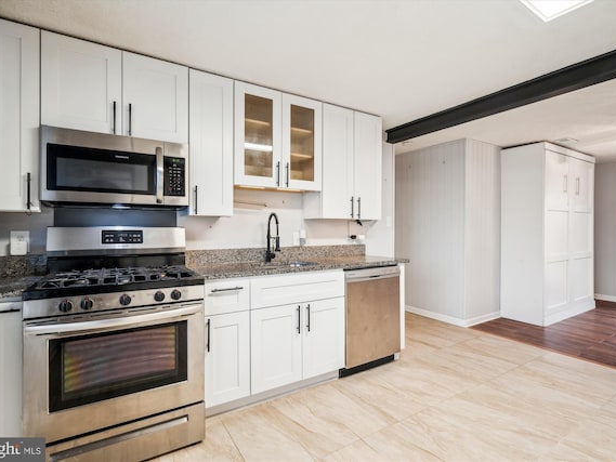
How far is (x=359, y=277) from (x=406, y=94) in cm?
172

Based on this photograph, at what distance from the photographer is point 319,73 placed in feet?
8.51

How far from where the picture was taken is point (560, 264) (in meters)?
4.49

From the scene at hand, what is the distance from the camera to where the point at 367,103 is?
10.5ft

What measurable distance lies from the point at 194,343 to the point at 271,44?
1991mm

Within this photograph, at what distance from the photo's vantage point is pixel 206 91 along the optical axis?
255cm

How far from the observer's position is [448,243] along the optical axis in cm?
445

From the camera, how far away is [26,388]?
63.8 inches

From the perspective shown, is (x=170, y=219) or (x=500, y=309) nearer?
(x=170, y=219)

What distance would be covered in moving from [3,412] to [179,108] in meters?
2.03

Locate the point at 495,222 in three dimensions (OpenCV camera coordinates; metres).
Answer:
(2.69, -0.12, 4.64)

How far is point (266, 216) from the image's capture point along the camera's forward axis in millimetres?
3151

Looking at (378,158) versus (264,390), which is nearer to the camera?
(264,390)

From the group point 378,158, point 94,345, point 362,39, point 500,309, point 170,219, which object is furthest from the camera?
point 500,309

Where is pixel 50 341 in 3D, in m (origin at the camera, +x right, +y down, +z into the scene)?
(-1.26, 0.54, 1.66)

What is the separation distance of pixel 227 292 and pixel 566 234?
4.85 metres

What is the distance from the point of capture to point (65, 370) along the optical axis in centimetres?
170

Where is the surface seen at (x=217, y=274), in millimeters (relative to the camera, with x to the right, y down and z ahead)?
(-611, 293, 2249)

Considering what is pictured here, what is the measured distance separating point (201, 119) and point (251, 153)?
460mm

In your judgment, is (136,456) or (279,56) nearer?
(136,456)

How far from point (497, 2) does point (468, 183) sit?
9.13 feet

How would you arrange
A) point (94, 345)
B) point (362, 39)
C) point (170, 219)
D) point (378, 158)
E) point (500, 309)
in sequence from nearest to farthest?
point (94, 345)
point (362, 39)
point (170, 219)
point (378, 158)
point (500, 309)

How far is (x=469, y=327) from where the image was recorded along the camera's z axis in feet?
13.8
